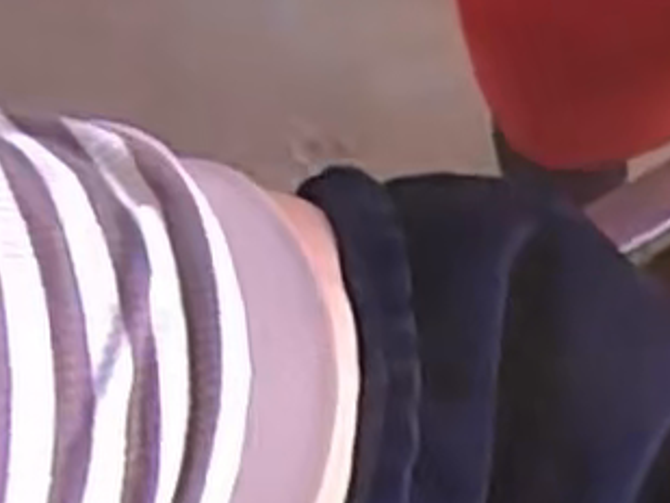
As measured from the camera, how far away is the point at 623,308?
0.291m

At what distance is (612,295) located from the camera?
292 millimetres

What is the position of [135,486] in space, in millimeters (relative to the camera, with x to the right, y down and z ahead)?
(-31, 37, 251)

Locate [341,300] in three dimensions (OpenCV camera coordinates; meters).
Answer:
(0.001, 0.009, 0.278)

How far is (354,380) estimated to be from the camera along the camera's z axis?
27.9 cm

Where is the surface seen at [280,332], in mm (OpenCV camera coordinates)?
(-9, 14, 279)

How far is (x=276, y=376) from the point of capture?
277 mm

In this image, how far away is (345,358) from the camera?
0.906ft

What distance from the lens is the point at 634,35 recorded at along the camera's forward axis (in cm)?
97.7

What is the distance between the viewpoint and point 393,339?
277 millimetres

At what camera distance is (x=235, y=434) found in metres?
0.258

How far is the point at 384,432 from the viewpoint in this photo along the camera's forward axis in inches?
10.94
